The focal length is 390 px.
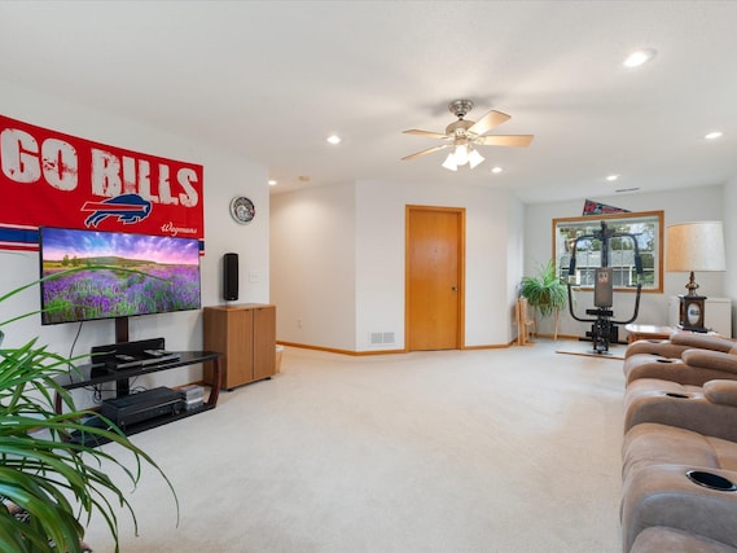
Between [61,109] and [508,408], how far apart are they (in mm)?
4174

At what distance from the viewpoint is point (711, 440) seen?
1.61m

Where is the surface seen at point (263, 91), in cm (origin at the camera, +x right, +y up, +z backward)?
(-73, 130, -275)

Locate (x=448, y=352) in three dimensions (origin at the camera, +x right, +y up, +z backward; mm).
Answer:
(1138, -1073, -5401)

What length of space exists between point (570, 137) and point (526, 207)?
3551 millimetres

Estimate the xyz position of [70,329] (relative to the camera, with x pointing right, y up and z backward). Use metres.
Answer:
(-2.21, -0.40, -2.99)

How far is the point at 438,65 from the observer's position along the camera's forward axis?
2329mm

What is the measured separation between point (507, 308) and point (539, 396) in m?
2.47

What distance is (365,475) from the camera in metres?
2.19

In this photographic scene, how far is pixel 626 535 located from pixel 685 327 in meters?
3.43

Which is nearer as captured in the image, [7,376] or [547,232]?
[7,376]

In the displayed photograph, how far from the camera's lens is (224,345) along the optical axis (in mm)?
3699

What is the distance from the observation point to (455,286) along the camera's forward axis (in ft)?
18.5

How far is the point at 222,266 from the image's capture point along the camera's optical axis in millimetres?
4117

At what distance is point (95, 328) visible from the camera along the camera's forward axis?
3.13 meters

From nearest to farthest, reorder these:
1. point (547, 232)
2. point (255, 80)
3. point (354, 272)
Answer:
point (255, 80)
point (354, 272)
point (547, 232)

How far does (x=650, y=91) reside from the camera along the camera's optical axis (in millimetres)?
2587

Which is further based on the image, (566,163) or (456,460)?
(566,163)

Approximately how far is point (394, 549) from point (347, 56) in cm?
253

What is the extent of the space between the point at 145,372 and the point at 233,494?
1.30 meters

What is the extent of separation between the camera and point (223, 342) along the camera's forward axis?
370 cm

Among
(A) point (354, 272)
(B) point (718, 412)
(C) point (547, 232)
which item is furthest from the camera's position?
(C) point (547, 232)

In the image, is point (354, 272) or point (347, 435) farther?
point (354, 272)
